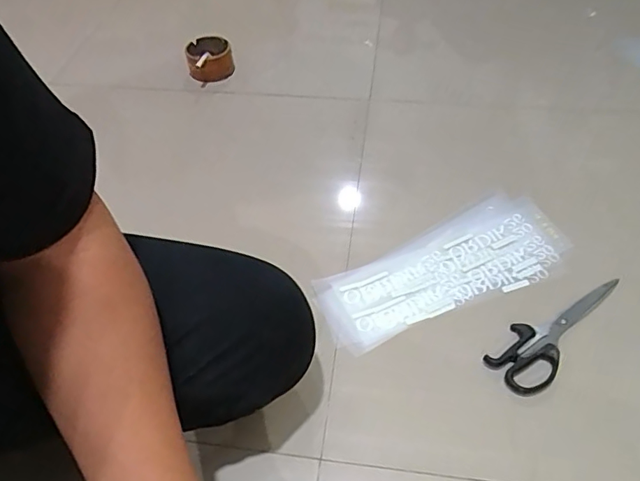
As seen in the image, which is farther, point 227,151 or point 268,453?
point 227,151

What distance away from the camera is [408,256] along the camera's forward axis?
630 mm

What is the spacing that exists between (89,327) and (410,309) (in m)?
0.364

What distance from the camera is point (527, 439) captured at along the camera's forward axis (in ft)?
1.585

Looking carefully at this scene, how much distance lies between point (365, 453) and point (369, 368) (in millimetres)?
88

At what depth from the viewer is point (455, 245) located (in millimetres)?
637

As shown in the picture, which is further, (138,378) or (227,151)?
(227,151)

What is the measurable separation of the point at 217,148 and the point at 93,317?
0.635 meters

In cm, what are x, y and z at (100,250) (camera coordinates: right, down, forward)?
(-14.6, 0.7, 33.4)

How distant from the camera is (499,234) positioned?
0.646 meters

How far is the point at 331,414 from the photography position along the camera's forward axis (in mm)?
512

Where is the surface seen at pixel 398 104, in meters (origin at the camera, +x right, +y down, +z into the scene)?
(0.136, -0.236, 0.869)

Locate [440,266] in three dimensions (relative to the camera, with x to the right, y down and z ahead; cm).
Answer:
(14.9, 3.2, 62.1)

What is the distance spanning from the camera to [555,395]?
1.658 ft

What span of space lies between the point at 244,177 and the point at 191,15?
66.1 centimetres

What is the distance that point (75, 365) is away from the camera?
1.045 ft

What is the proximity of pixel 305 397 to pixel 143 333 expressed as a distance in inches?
9.09

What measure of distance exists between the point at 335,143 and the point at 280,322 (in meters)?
0.441

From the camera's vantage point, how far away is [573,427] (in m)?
0.485

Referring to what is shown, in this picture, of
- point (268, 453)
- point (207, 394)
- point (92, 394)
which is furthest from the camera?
point (268, 453)

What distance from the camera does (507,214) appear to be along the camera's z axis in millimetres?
660

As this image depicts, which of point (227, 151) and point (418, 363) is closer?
point (418, 363)

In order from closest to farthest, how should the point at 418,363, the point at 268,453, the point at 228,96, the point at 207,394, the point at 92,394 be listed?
the point at 92,394, the point at 207,394, the point at 268,453, the point at 418,363, the point at 228,96
